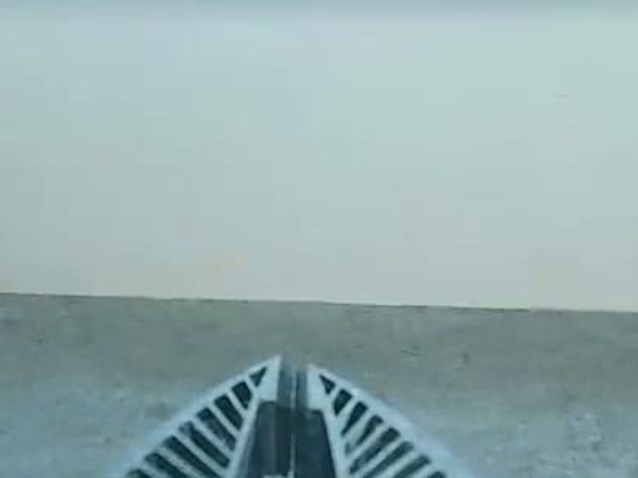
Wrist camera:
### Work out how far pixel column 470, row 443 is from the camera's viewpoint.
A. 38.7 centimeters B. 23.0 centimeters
A

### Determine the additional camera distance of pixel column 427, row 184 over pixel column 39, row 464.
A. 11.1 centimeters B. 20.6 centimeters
A

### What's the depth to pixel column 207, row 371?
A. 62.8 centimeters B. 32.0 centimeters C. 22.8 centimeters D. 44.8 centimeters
D

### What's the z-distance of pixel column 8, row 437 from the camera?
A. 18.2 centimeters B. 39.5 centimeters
B

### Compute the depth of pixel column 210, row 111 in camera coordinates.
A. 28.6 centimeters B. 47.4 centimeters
B

